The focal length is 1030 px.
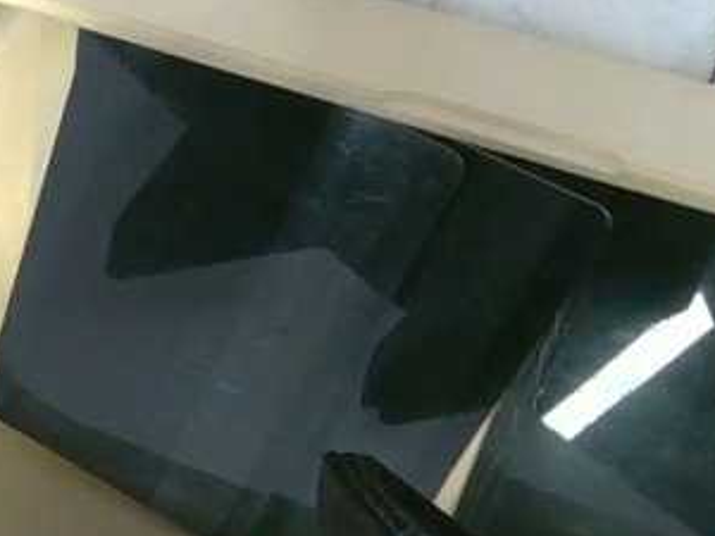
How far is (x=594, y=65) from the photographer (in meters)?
0.14

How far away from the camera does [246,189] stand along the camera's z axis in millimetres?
150

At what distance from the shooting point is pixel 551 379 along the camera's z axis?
0.17 meters

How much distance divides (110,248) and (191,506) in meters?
0.05

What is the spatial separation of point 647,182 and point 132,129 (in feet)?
0.24

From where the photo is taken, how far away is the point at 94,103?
148 mm

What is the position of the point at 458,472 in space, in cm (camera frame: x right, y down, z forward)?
(1.6, 3.5, 17.9)

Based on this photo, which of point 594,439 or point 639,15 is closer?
point 639,15

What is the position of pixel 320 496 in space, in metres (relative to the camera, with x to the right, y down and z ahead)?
(-0.006, 0.034, 0.153)

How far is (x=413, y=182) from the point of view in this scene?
0.476ft

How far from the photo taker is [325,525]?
0.15 m

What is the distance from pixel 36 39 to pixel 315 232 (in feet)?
0.19

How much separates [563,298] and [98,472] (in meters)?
0.09

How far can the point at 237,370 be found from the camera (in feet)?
0.54

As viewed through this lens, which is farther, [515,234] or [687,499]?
[687,499]

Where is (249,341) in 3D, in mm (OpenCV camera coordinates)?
(-18, 12, 163)

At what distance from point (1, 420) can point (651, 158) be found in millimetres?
124

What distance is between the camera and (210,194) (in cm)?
15.1

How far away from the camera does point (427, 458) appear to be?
168 millimetres

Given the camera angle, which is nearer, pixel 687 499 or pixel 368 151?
pixel 368 151

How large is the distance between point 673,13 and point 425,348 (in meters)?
0.06
